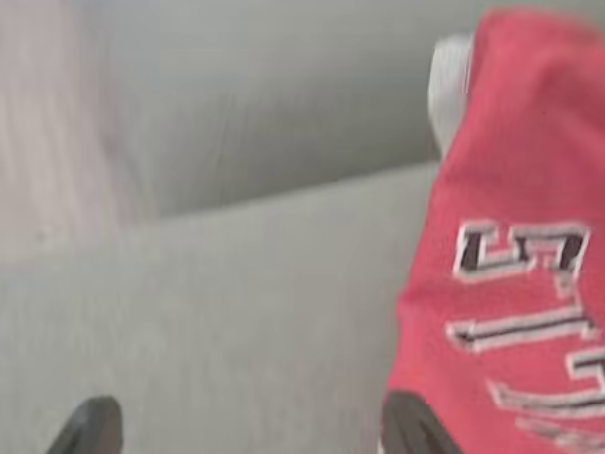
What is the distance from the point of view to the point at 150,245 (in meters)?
0.340

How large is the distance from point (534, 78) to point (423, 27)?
297 mm

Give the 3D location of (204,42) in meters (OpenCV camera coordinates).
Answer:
(-0.076, -0.139, 0.549)

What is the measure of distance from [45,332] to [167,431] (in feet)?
0.266

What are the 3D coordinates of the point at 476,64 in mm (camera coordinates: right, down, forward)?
(68, -63, 291)

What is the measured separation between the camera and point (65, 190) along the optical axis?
0.914 metres

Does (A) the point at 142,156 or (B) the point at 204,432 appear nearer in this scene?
(B) the point at 204,432

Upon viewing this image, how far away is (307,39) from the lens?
536mm

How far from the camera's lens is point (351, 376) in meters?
0.273

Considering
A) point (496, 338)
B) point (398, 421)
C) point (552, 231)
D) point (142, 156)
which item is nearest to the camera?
point (398, 421)

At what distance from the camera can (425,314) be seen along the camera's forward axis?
0.832 feet

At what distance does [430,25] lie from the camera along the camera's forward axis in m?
0.555

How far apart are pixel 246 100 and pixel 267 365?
29.0cm

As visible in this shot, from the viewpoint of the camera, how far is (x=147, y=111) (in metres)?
0.610

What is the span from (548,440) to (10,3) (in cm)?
131.5

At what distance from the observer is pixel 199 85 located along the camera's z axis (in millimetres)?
541

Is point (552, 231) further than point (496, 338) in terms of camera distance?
Yes

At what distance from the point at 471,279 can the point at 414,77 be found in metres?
0.313

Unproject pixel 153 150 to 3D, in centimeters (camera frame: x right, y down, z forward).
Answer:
(-13.0, -6.5, 60.5)

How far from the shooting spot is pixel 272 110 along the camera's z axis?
523 mm

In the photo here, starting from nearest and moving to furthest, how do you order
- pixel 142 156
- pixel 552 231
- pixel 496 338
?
pixel 496 338 < pixel 552 231 < pixel 142 156

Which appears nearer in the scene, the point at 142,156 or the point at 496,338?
the point at 496,338

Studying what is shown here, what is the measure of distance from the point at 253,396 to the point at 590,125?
170 millimetres
